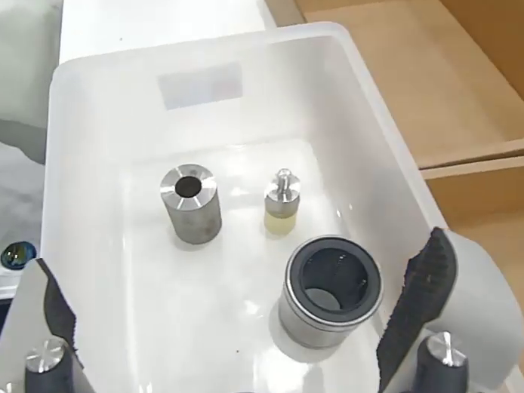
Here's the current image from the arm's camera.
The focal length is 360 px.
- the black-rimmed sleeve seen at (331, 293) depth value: 24.9 centimeters.
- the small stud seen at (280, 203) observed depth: 24.0 centimeters.
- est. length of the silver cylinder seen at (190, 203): 5.8 centimeters.
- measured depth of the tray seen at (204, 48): 23.3 centimeters.
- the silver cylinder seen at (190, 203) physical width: 3.4 centimeters.
